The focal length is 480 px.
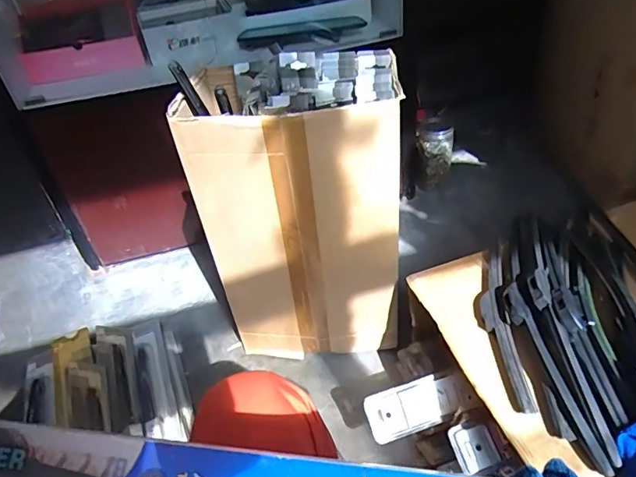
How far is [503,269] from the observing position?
80.4cm

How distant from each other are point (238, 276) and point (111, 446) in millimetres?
599

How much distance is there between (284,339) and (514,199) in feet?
2.520

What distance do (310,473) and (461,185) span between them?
1287 millimetres

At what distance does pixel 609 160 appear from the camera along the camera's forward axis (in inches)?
45.06

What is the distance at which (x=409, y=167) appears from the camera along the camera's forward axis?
1387 millimetres

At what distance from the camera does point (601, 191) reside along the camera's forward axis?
1.180 meters

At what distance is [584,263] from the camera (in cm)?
76.4

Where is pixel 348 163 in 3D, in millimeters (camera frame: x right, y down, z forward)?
(45, -112, 713)

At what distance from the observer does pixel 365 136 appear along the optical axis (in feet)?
2.252

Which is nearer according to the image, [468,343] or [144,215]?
[468,343]

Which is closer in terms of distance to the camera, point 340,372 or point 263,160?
point 263,160

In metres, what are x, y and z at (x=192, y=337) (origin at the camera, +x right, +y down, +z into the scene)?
(-0.286, 0.226, 1.098)

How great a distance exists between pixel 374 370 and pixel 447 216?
1.844 feet

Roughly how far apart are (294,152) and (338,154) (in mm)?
65

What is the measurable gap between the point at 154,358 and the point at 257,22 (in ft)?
2.677

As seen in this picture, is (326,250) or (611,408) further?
(326,250)

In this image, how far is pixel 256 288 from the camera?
2.943 feet

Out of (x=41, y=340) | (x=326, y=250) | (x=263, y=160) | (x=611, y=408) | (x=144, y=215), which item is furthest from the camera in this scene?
(x=144, y=215)

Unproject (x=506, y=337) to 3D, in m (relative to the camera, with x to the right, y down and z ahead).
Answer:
(0.274, 0.144, 0.692)

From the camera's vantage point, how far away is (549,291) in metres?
0.682

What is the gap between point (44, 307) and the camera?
124.4 centimetres

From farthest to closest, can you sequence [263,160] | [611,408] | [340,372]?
[340,372], [263,160], [611,408]
